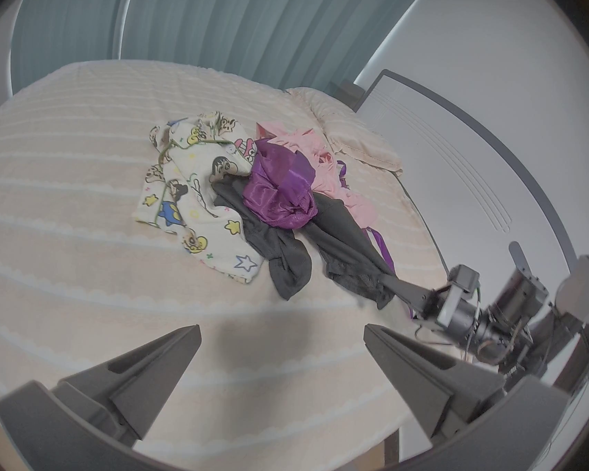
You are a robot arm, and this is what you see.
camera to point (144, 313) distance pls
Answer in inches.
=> Roughly 5.6in.
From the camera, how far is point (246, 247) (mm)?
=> 214mm or so.
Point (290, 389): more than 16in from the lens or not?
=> no
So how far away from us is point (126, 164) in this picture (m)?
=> Maybe 0.213m.
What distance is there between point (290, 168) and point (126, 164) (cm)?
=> Close to 27.6cm.
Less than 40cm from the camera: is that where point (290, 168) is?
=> yes
